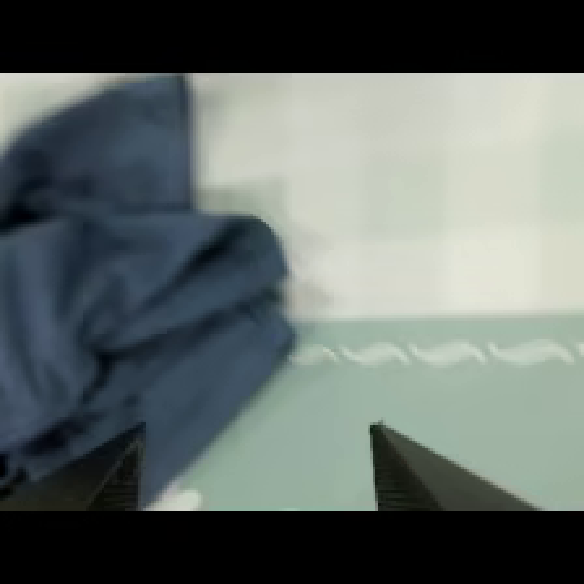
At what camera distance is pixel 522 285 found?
26.9cm

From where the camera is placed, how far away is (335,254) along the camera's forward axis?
30.8cm

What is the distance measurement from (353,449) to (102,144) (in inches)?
8.68

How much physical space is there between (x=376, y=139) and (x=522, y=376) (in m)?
0.131

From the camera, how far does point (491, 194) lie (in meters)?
0.271

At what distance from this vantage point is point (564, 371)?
26.4 cm

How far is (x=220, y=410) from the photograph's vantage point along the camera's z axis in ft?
1.126

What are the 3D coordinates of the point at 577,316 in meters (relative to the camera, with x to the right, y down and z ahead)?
(0.140, -0.003, 0.260)

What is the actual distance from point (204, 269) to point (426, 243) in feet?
0.376

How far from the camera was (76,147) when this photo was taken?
34.4 cm

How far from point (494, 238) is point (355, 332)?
7.9 centimetres

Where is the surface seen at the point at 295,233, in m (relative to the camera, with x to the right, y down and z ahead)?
(0.022, -0.048, 0.316)

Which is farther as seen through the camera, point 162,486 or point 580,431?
point 162,486

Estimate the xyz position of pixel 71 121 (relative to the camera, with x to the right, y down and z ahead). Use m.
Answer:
(-0.102, -0.115, 0.337)

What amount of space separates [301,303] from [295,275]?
16 millimetres

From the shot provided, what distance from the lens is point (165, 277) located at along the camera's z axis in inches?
12.44

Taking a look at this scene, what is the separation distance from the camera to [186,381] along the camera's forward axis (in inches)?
13.57

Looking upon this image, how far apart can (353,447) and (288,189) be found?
14.0 cm

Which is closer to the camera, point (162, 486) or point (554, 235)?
point (554, 235)

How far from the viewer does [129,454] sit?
0.173 m
